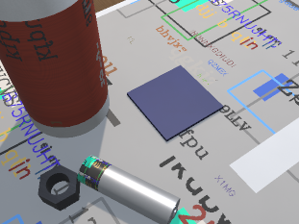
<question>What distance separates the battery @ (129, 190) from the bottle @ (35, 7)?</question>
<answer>4.8 inches</answer>
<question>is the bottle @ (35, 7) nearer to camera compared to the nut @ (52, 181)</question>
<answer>Yes</answer>
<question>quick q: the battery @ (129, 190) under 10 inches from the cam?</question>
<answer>Yes</answer>
